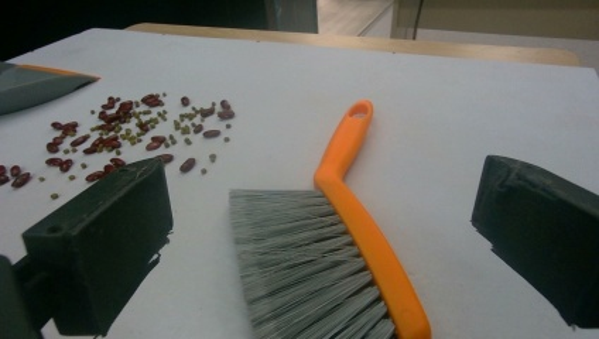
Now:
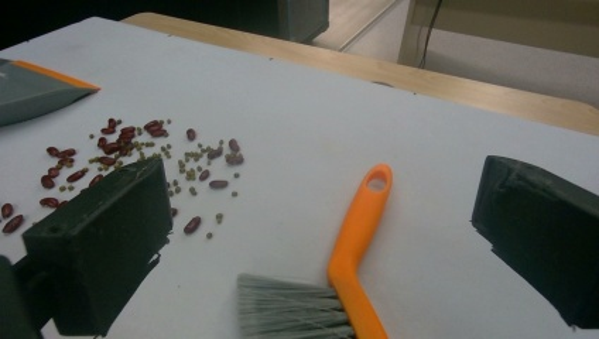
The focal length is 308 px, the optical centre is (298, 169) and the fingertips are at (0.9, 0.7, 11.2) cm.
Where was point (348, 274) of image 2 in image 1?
[334, 177]
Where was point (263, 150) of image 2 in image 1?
[253, 106]
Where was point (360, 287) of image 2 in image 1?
[347, 187]
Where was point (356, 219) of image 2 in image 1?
[340, 139]
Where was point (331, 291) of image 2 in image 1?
[317, 192]
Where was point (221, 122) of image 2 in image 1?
[213, 89]
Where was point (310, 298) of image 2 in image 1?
[298, 198]
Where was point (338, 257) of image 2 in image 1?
[324, 167]
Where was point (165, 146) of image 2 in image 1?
[161, 111]
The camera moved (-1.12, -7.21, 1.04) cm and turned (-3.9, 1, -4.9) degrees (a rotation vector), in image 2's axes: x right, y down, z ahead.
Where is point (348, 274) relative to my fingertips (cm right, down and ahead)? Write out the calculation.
In image 1: (334, 177)
Lens distortion: small
With the camera's turn undone = (334, 177) rotated by (3.9, -1, 4.9) degrees = (329, 159)
Disparity in y = 159 - 274 = -115 px
Pixels from centre = 159 - 169 = -10 px
Depth = (focal length × move down - pixels from centre × move ahead) / disparity = (308 × (-7.21) - (-10) × 1.04) / (-115) = (-2220.68 - (-10.4)) / (-115) = -2210.28 / (-115) = 19.2 cm
Right of the camera = (x - centre x) × depth / focal length = (348 - 298) × 19.2 / 308 = 3.1 cm
Down from the camera = (y - centre y) × depth / focal length = (274 - 169) × 19.2 / 308 = 6.5 cm
Offset = (right, down, depth) - fingertips = (3.1, 6.5, 19.2) - (0.9, 0.7, 11.2) = (2.2, 5.8, 8.0) cm
Is that point where the fingertips would close? no
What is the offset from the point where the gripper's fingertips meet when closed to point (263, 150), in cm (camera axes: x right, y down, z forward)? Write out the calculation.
In image 1: (253, 106)
Lens distortion: small
With the camera's turn undone = (253, 106) rotated by (3.9, -1, 4.9) degrees = (253, 80)
Disparity in y = 80 - 150 = -70 px
Pixels from centre = 80 - 169 = -89 px
Depth = (focal length × move down - pixels from centre × move ahead) / disparity = (308 × (-7.21) - (-89) × 1.04) / (-70) = (-2220.68 - (-92.56)) / (-70) = -2128.12 / (-70) = 30.4 cm
Right of the camera = (x - centre x) × depth / focal length = (263 - 298) × 30.4 / 308 = -3.5 cm
Down from the camera = (y - centre y) × depth / focal length = (150 - 169) × 30.4 / 308 = -1.9 cm
Offset = (right, down, depth) - fingertips = (-3.5, -1.9, 30.4) - (0.9, 0.7, 11.2) = (-4.4, -2.6, 19.2) cm
Is that point where the fingertips would close? no
